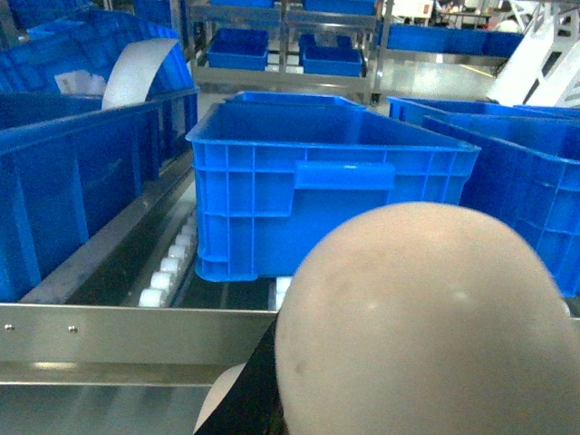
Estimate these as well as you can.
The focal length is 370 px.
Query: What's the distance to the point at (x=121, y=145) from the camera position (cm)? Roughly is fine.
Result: 53 centimetres
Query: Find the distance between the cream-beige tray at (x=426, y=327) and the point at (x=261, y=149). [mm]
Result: 311 millimetres
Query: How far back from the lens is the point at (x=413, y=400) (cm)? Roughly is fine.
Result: 6 centimetres
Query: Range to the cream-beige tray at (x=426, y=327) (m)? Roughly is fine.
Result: 0.06 metres
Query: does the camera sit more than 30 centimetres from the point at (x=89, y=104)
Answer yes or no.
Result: yes
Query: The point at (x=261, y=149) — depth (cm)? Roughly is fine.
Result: 35 centimetres
